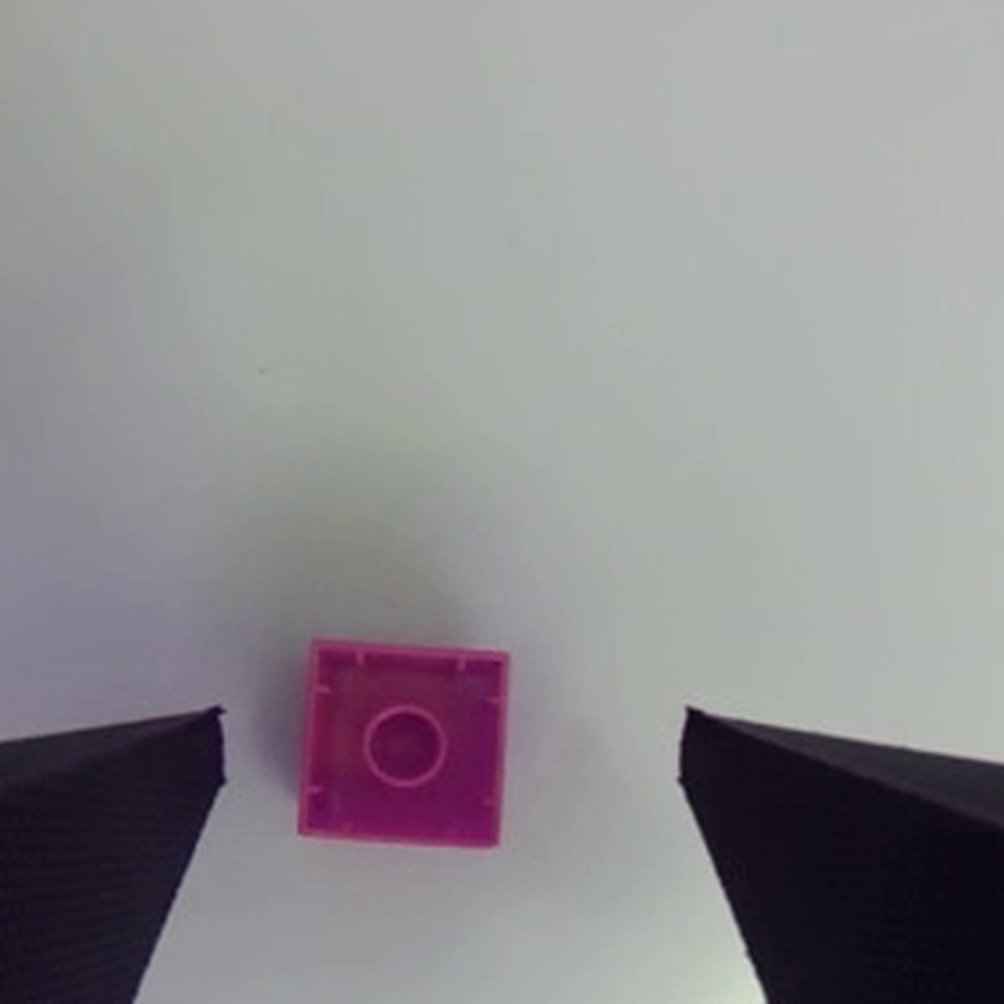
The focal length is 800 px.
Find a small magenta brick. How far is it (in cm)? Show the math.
Pixel: (404, 701)
Opposite edges: (307, 738), (502, 750)
Size in the image = √((502 − 307)² + (750 − 738)²) = 195 px
Real size ≈ 3.1 cm
Distance from the camera = focal length × real size / size in the image = 800 × 3.1 / 195 = 12.7 cm
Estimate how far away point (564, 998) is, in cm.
13.0
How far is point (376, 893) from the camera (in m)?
0.134
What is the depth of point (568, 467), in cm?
15.7
